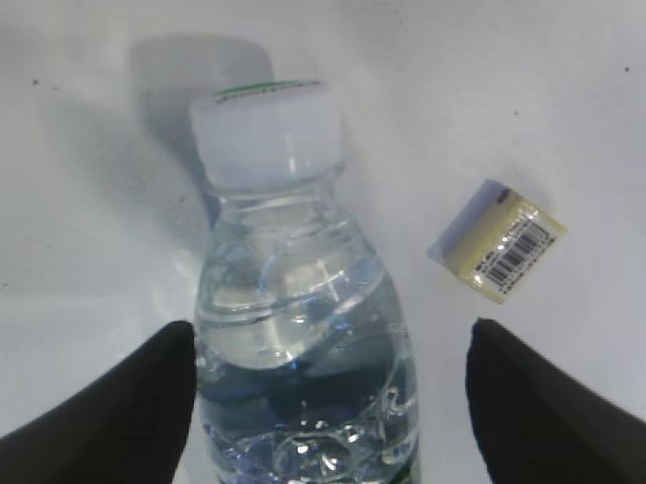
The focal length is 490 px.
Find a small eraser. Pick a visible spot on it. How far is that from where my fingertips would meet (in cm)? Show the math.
Where the fingertips would meet: at (333, 356), depth ≈ 12.0 cm
Small eraser: at (497, 254), depth ≈ 15.3 cm
Ahead = object depth − fingertip depth = 15.3 − 12.0 = 3.3 cm
Right of the fingertips ≈ 5.1 cm
Down from the fingertips ≈ -2.3 cm
Straight-line distance = √(ahead² + right² + down²) = √(3.3² + 5.1² + (-2.3)²) = 6.5 cm
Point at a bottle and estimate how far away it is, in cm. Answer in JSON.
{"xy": [308, 392], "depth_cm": 11.5}
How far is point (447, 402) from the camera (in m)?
0.191
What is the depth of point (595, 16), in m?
0.139
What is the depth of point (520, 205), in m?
0.149
